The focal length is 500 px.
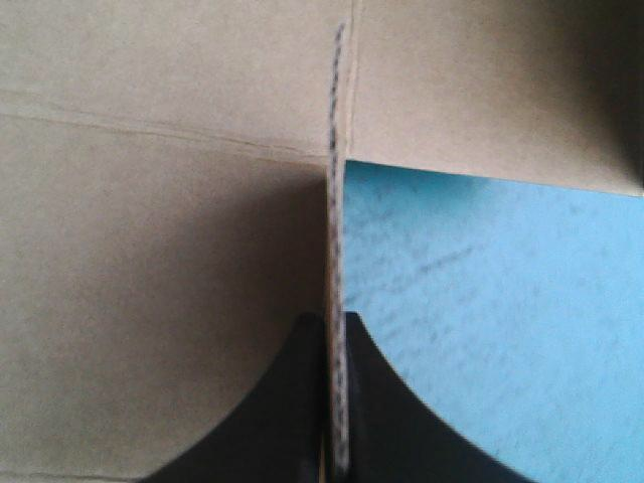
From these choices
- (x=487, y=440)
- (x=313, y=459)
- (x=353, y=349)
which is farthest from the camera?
(x=487, y=440)

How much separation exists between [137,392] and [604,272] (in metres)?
0.209

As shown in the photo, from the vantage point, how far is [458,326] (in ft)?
0.703

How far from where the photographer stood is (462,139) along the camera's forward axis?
195 mm

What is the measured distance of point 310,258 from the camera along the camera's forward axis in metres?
0.190

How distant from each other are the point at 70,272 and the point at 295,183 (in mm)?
84

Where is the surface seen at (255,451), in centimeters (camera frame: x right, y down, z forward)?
(-0.9, 3.1, 6.6)

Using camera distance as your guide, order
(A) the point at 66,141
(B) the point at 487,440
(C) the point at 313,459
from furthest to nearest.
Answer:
(B) the point at 487,440 → (A) the point at 66,141 → (C) the point at 313,459

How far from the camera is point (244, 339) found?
0.184 m

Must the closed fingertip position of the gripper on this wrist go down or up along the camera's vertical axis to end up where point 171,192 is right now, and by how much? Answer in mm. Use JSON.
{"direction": "up", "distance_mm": 41}

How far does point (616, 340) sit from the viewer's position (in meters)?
0.236

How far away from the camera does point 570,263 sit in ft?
0.756

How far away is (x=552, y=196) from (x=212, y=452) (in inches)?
8.11

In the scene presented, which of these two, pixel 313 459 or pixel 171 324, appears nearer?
pixel 313 459

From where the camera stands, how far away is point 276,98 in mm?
189

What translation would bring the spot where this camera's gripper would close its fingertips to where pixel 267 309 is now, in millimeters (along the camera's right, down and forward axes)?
(-21, 2, 64)

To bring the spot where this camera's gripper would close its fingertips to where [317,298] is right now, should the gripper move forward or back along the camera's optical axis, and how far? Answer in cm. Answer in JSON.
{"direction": "forward", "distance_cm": 6.8}

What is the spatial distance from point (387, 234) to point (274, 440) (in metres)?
0.144

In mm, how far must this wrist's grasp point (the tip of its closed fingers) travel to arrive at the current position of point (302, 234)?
73

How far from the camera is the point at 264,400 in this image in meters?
0.081

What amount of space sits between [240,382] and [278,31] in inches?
5.20

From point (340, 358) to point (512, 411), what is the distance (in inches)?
6.30

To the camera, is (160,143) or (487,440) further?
(487,440)

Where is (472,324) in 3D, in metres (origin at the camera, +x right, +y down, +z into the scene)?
(0.066, 0.046, 0.216)

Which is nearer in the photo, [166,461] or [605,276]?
[166,461]

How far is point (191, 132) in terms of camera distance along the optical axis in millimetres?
181

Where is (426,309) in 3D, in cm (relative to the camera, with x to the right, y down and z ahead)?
(4.4, 3.9, 21.0)
